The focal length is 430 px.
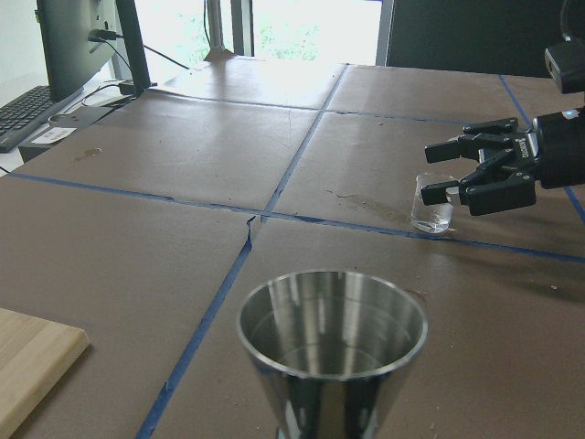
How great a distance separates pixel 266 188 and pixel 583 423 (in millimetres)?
429

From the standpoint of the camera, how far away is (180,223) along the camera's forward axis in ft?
1.719

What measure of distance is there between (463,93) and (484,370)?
786mm

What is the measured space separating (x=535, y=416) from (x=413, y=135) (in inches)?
21.30

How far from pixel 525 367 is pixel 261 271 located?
0.256 m

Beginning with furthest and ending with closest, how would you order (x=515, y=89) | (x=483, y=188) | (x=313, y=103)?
(x=515, y=89) > (x=313, y=103) > (x=483, y=188)

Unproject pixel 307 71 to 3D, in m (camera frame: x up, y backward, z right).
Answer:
(0.394, -1.116, 0.038)

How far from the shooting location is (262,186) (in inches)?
23.84

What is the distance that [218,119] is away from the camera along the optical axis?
819 mm

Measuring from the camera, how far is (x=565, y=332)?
1.260 ft

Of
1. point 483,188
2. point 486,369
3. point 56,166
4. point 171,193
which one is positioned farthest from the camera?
point 56,166

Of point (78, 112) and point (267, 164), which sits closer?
point (267, 164)

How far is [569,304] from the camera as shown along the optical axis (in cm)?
41.4

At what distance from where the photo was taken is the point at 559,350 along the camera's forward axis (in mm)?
366

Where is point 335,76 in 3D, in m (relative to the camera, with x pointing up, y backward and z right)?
(0.369, -1.078, 0.109)

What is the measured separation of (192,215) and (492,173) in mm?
352

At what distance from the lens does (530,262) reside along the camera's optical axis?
46.7 centimetres

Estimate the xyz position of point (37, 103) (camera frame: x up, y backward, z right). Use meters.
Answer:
(0.314, -1.127, -0.678)

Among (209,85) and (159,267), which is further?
(209,85)

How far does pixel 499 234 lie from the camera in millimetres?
509

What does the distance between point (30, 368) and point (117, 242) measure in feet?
0.616

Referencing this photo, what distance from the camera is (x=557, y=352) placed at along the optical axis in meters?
0.365

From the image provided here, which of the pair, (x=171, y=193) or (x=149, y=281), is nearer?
(x=149, y=281)
